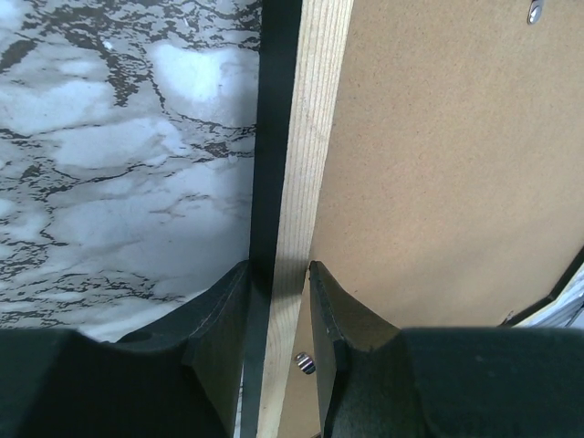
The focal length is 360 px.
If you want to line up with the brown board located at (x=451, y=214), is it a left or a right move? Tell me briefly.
The brown board? right.
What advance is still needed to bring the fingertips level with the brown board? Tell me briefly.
4.7cm in the pointing direction.
